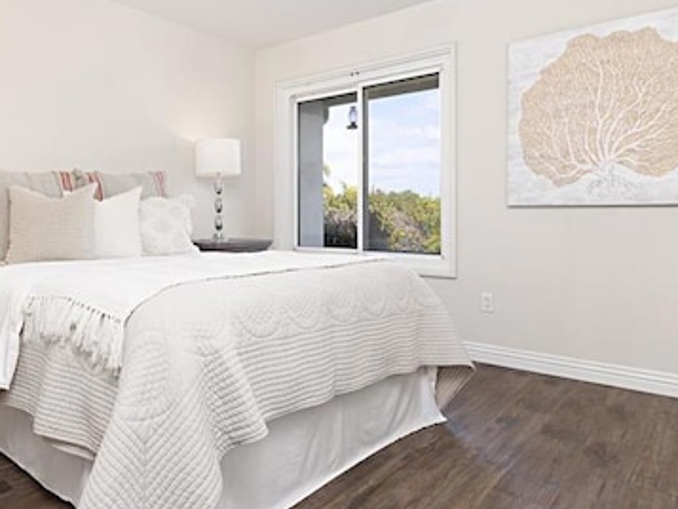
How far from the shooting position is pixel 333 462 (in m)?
2.13

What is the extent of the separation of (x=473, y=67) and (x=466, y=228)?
109 centimetres

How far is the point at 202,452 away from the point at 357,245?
326 cm

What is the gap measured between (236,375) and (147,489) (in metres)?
0.36

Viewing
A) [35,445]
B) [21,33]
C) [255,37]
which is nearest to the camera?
[35,445]

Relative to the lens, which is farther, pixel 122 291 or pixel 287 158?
pixel 287 158

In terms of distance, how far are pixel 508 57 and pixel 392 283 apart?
6.56 feet

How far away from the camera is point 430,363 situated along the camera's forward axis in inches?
100

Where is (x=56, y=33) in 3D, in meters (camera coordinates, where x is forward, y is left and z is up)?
(3.19, 1.81, 1.42)

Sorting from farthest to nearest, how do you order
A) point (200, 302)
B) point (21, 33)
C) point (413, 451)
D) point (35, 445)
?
point (21, 33) > point (413, 451) > point (35, 445) > point (200, 302)

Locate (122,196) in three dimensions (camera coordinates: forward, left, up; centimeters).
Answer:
(296, 124, 33)

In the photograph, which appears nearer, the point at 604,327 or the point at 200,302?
the point at 200,302

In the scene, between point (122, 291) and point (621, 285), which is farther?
point (621, 285)

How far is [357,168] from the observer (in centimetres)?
451

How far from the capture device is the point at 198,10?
382 cm

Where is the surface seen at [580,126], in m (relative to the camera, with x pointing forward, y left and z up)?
(3.38, -1.37, 0.76)

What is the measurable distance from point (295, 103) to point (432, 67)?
133 centimetres

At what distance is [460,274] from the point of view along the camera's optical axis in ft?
12.9

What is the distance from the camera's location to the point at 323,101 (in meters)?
4.71

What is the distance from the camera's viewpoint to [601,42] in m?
3.30

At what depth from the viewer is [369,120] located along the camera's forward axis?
4.44 meters

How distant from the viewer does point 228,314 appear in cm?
163

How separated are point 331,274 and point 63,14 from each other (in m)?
2.59
